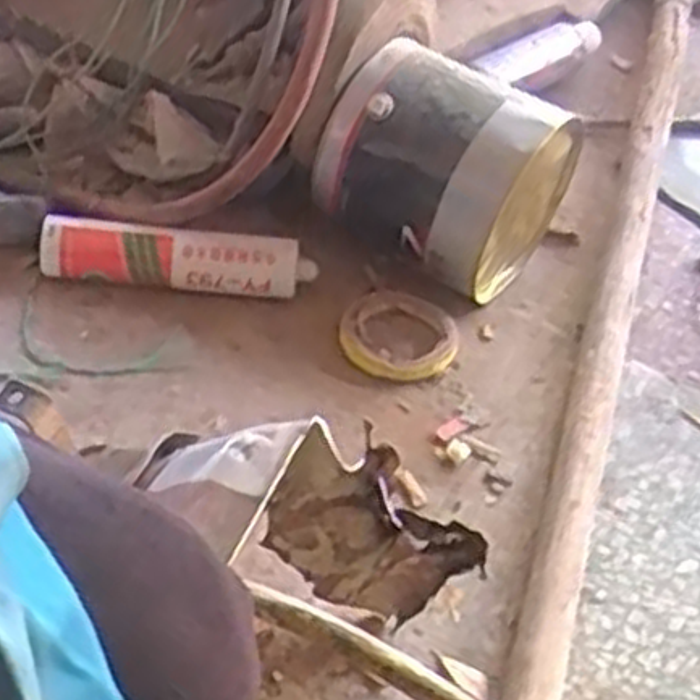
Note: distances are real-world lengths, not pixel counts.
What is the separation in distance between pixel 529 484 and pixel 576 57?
58.2 centimetres

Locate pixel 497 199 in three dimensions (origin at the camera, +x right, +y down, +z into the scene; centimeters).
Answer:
(11.0, -11.2, 88.4)

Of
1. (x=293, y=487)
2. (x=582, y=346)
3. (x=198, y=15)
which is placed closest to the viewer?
(x=293, y=487)

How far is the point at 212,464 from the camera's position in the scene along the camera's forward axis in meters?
0.628

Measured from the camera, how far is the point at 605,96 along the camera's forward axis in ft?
4.041

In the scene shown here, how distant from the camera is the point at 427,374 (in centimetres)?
90.1

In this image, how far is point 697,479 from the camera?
85.8 cm

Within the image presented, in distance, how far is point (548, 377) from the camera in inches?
36.25

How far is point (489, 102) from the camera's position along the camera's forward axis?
0.912 m

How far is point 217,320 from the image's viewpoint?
91.7 cm

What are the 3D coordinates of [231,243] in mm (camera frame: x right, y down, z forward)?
(-95, -85, 916)

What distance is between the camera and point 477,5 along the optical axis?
124.7 centimetres

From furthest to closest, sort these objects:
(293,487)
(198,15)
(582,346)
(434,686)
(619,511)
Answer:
(198,15) → (582,346) → (619,511) → (293,487) → (434,686)

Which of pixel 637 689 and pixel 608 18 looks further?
pixel 608 18

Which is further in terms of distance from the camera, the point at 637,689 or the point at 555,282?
the point at 555,282

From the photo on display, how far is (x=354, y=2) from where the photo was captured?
2.988 ft

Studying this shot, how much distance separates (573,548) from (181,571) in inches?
18.01

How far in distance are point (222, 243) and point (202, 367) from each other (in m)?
0.105

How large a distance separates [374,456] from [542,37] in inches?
26.44

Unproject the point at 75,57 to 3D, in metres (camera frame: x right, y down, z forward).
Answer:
(-0.243, -0.257, 1.017)

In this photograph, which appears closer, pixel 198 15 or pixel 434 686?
pixel 434 686

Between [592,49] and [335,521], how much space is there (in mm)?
746

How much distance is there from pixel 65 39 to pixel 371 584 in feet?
1.915
